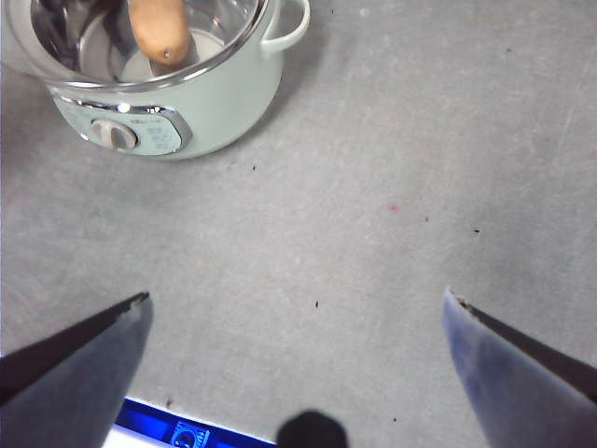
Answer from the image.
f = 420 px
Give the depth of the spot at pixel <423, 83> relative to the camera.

51.1cm

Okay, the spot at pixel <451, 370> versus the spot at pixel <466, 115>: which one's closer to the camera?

The spot at pixel <451, 370>

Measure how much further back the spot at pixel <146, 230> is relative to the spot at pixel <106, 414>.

34.4cm

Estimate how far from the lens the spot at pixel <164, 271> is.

43.3cm

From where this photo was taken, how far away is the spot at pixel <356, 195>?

46.2cm

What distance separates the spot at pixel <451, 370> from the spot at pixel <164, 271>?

30.1cm

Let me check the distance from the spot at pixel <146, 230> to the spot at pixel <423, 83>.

36.3cm

